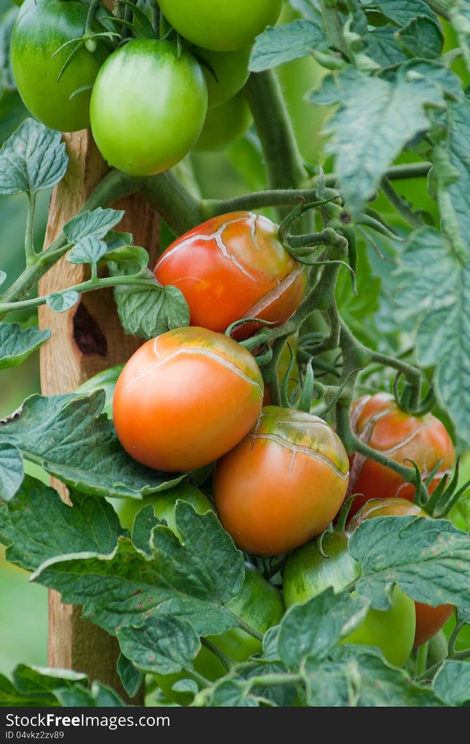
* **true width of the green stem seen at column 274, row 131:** 17 millimetres
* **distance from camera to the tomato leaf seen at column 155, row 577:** 470 millimetres
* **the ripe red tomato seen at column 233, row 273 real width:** 54 millimetres
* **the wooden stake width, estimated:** 42 millimetres
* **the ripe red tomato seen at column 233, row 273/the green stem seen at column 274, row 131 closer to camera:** the ripe red tomato
